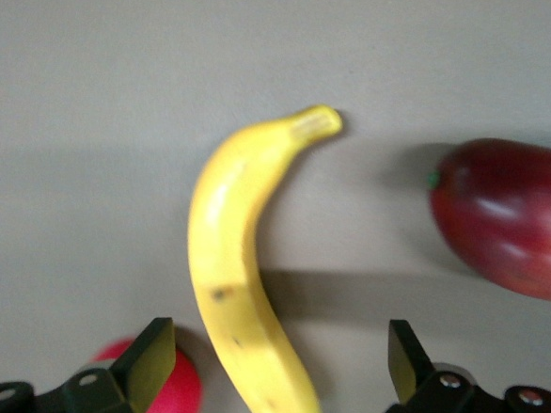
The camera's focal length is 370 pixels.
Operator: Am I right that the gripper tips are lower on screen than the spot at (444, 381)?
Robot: no
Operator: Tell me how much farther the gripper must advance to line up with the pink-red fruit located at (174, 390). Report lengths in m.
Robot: 0.032 metres
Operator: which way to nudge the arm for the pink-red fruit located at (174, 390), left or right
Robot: left
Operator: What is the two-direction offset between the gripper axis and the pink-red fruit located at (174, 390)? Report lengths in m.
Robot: left: 0.062 metres, down: 0.046 metres
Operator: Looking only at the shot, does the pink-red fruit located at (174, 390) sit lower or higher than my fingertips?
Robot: lower
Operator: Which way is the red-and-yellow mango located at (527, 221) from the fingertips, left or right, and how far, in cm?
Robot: right: 9.6 centimetres
